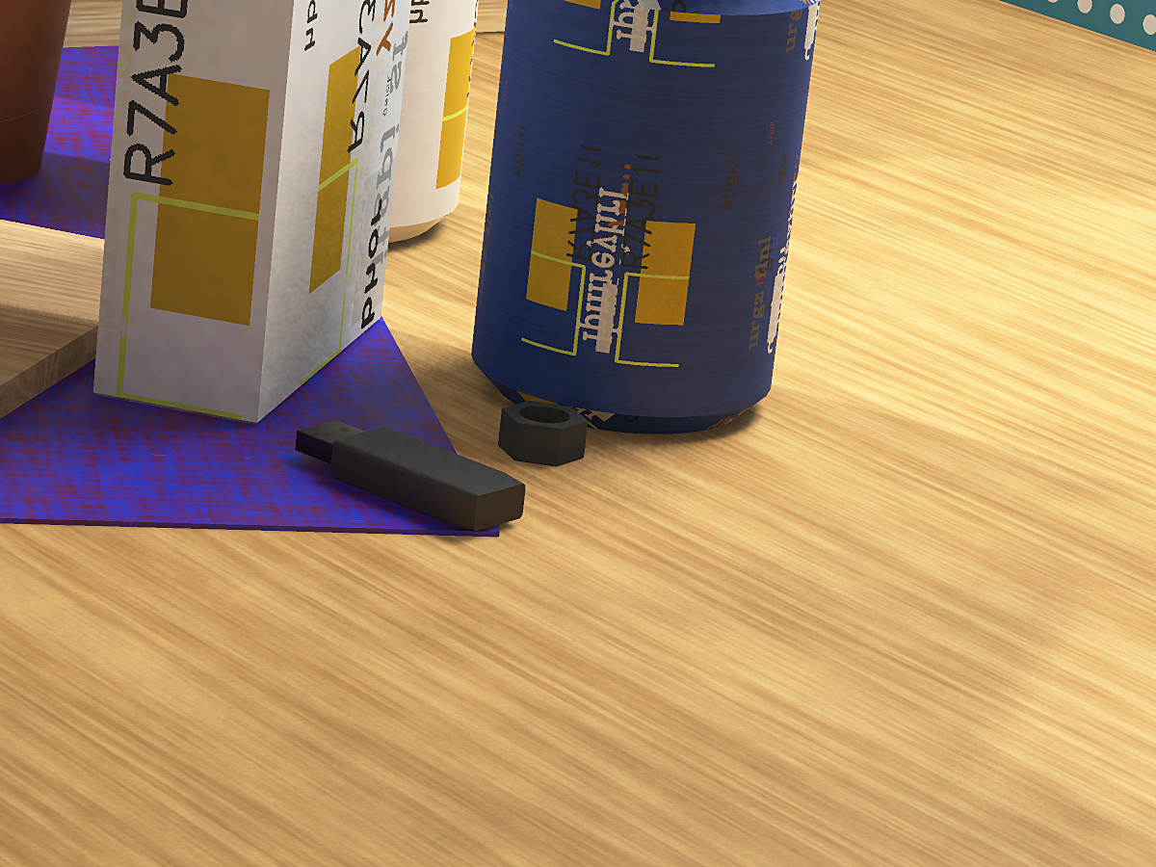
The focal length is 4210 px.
The point at <471, 475> is how far from the camera?

0.843 meters

What is the true 3D distance from the nut located at <542, 433> to the USB stick located at <415, 474>?

0.048 meters

What's the range from the camera to the nut located at <542, 433>?

0.882 meters

What's the 3D distance the point at <471, 475> to the point at <693, 296>?

0.080 meters

Does the USB stick located at <415, 474> lie beyond 1 meter of the camera?

No

The point at <693, 296> or the point at <364, 754>: which one is nearer the camera?

The point at <364, 754>

Checking: how far is the point at <135, 53> from my camera right now?

0.868 meters

